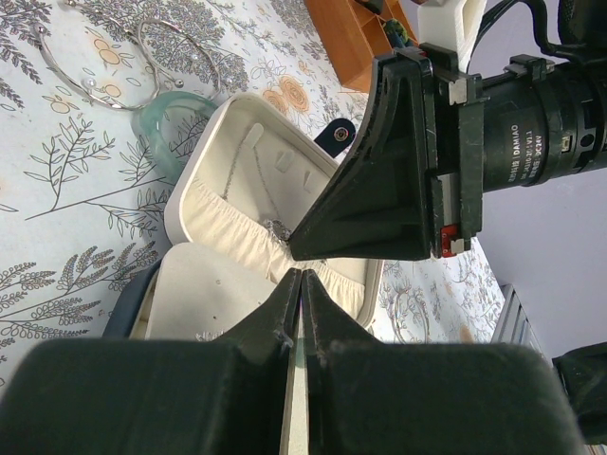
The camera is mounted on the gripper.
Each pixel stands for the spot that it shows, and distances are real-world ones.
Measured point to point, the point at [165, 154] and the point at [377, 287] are 0.172 meters apart.
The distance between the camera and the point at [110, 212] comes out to 0.183 meters.
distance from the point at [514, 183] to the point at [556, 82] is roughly 0.048 meters
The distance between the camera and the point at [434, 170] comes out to 0.171 meters.
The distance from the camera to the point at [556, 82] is 0.167 meters.
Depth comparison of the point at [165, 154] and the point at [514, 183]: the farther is the point at [165, 154].
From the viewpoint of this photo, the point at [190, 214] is 0.190 meters away.
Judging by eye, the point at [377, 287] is 0.275 meters from the camera.
